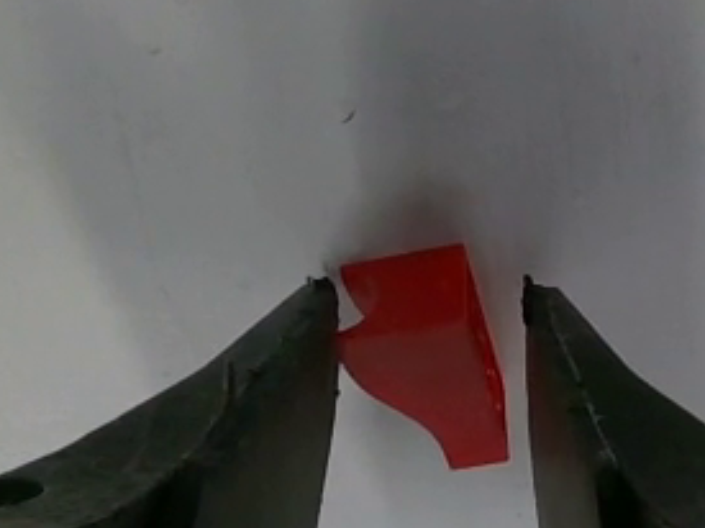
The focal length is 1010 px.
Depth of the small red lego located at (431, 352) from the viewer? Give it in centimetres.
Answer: 14.5 centimetres.
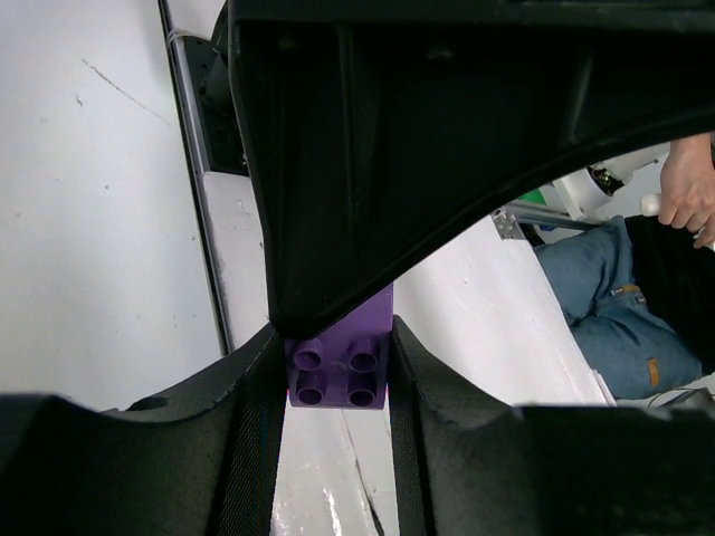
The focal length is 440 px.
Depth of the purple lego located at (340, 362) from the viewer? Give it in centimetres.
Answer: 12.7 centimetres.
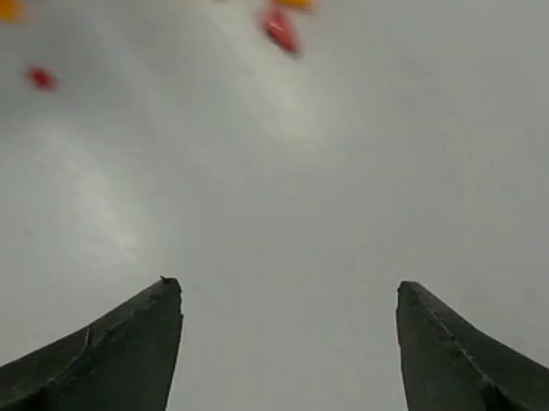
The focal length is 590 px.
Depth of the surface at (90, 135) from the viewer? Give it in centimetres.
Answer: 45.4 centimetres.
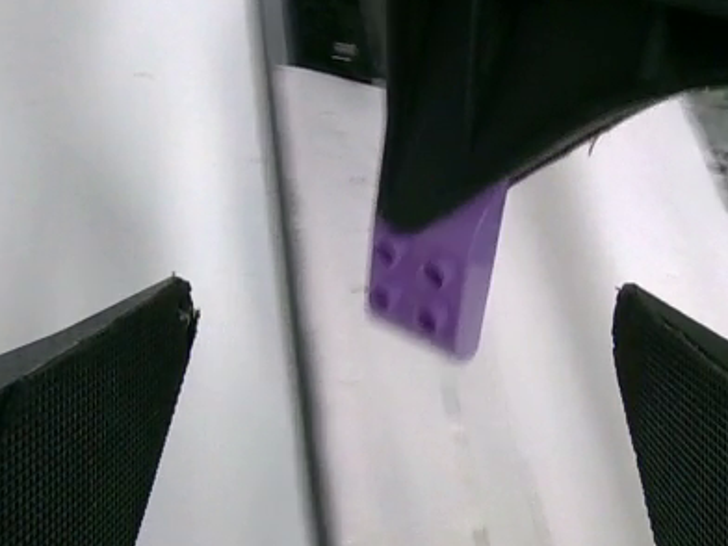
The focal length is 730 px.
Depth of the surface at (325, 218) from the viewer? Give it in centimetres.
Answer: 45.3 centimetres.
